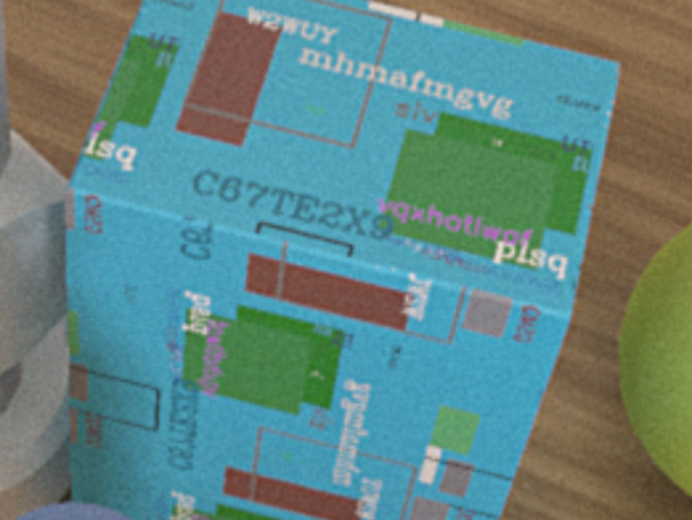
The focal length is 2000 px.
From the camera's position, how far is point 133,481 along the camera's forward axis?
46.2cm

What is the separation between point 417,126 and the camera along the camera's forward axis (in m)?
0.39

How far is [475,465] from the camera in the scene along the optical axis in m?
0.42

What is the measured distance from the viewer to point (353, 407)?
1.356ft

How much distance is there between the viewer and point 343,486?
44.2 cm

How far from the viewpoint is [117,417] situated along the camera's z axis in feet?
1.44

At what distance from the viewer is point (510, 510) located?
0.52 metres

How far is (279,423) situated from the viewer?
1.396 feet

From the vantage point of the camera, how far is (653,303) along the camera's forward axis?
492mm
